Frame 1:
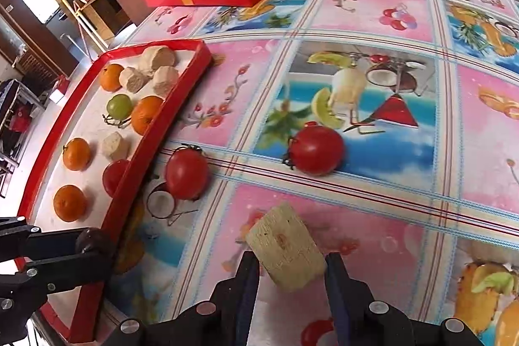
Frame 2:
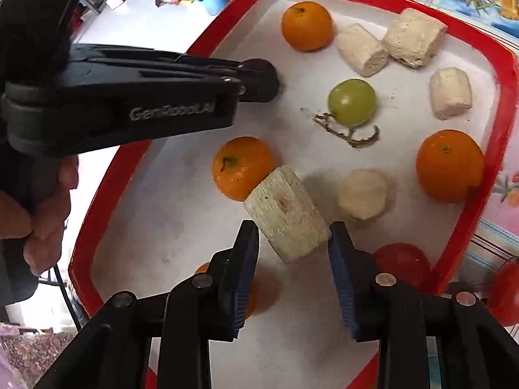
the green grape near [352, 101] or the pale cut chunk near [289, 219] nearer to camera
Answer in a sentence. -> Between the green grape near [352, 101] and the pale cut chunk near [289, 219], the lens is nearest to the pale cut chunk.
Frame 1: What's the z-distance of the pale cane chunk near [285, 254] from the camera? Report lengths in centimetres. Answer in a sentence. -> The distance from the camera to the pale cane chunk near [285, 254] is 10.4 centimetres.
